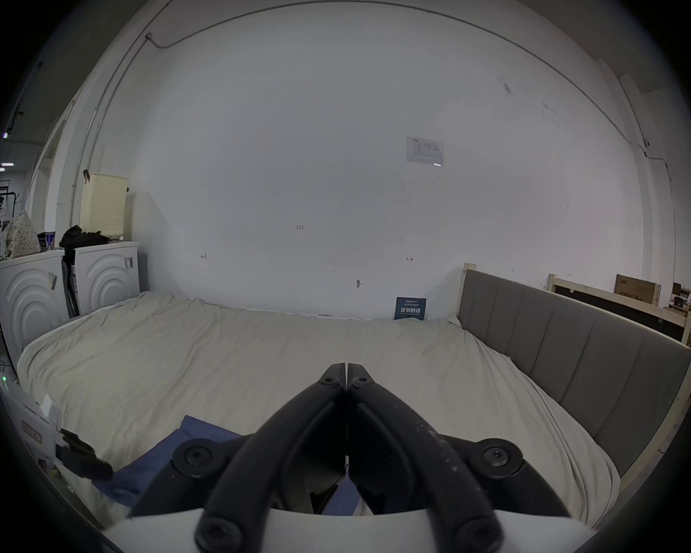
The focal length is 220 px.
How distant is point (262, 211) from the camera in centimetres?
111.9

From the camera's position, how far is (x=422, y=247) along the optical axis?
1.129 metres

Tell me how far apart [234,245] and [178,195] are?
61.0 centimetres

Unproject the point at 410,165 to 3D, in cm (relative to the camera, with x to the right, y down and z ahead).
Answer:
(35.9, -61.8, 105.8)

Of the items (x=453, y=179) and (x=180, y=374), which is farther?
(x=453, y=179)

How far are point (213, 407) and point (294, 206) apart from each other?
999 millimetres

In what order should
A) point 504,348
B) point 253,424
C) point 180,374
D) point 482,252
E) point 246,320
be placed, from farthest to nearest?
point 482,252
point 246,320
point 504,348
point 180,374
point 253,424

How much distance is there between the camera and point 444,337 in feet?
2.823

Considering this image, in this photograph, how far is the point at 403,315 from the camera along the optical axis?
1.188 meters

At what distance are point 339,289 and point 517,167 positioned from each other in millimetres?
1432

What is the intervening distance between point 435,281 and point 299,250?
776 mm

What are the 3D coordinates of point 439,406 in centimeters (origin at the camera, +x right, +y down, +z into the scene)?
(23.6, 33.3, 45.1)

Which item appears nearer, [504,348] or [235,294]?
[504,348]

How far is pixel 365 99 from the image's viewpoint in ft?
3.251

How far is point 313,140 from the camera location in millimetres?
1046

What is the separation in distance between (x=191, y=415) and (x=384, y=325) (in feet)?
2.915

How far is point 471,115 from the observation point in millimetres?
973

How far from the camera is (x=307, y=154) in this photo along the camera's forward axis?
1.061m

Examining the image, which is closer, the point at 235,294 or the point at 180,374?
the point at 180,374

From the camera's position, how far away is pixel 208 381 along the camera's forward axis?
0.468 m

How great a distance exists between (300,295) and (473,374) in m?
0.930

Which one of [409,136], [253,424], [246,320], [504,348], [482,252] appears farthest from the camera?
[482,252]

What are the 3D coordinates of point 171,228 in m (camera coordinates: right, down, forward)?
(-1.201, -0.321, 1.153)
